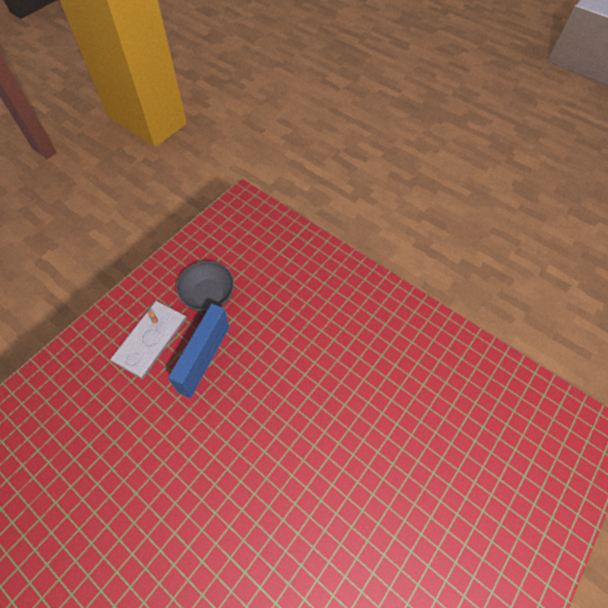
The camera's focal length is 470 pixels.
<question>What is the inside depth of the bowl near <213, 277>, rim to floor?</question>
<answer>0.03 m</answer>
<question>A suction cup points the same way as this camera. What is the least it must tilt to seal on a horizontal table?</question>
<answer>28°</answer>
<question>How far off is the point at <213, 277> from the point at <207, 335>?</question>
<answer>0.17 m</answer>
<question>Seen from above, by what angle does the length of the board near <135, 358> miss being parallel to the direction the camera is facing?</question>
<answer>25°</answer>
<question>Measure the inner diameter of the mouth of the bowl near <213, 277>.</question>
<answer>0.10 m</answer>
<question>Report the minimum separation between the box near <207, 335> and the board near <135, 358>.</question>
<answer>0.06 m</answer>
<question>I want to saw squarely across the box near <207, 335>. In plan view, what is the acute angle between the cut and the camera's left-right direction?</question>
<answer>20°</answer>
